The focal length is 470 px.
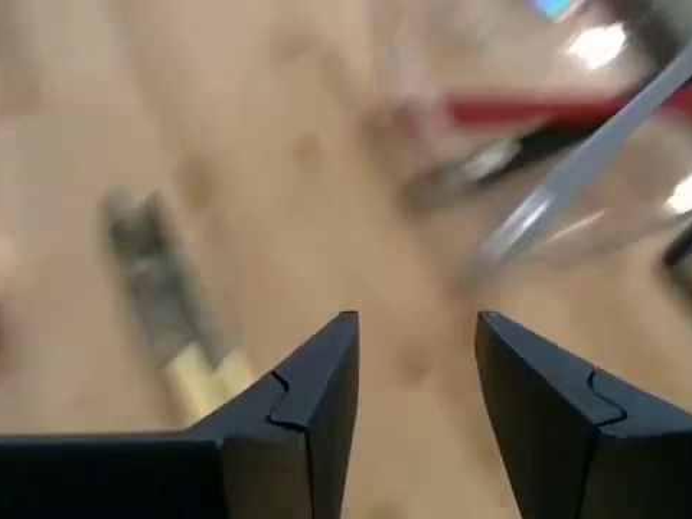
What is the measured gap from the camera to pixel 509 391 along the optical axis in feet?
0.28

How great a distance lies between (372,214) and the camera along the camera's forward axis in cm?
28.1

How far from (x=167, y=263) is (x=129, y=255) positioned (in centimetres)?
2.1

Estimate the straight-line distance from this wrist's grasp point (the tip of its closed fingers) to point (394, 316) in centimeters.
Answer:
15.5

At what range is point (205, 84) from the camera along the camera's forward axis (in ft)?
0.99

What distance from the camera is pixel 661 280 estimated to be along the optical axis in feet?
0.91

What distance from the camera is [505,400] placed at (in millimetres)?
87

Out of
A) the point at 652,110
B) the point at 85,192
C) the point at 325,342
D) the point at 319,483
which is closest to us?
the point at 319,483

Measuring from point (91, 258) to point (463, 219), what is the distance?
0.21 m

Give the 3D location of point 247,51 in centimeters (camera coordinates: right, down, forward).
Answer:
(-6.4, -13.7, 31.2)

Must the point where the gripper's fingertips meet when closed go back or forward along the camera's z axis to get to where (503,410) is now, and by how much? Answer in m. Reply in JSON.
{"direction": "back", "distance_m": 0.020}

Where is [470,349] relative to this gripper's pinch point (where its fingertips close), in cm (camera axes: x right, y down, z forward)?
(5.1, 3.3, 15.1)

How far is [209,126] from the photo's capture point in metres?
0.29

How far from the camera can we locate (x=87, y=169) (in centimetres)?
27.9

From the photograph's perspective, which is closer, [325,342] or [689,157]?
[325,342]

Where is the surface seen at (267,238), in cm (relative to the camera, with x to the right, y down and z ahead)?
(-4.4, -1.2, 27.2)

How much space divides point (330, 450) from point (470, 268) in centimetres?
21.6

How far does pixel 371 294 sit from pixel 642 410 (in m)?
0.21

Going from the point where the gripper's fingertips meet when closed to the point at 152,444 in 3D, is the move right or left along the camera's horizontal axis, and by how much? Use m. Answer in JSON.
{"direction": "left", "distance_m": 0.034}

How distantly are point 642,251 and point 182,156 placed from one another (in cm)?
29.1

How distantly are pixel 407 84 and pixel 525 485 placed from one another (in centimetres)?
28.1

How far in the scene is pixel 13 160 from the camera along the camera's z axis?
27.8 centimetres

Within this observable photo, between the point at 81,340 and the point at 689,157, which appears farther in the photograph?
the point at 689,157

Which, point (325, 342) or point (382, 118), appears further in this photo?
point (382, 118)

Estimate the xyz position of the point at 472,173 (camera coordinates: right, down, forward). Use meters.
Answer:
(0.076, -0.051, 0.275)

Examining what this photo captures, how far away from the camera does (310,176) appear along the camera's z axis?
0.29 meters

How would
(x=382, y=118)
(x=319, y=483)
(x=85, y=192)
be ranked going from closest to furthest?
(x=319, y=483) < (x=85, y=192) < (x=382, y=118)
